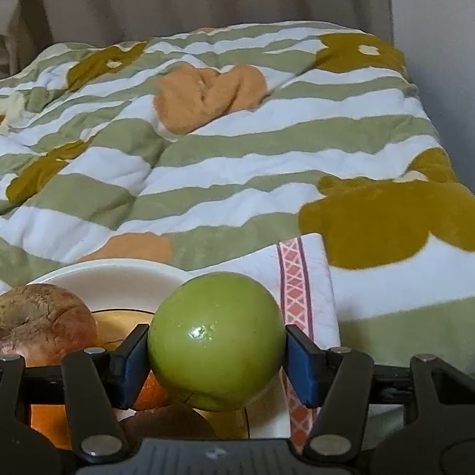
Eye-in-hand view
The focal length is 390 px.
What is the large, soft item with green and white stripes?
A quilt or blanket
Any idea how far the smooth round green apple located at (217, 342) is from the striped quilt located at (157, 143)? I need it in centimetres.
59.9
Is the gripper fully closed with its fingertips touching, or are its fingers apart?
The gripper's fingers are apart, with a round green fruit between them.
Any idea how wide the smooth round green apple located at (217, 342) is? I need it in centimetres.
4.7
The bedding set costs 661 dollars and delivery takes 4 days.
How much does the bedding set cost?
661 dollars
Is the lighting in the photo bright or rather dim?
Rather dim
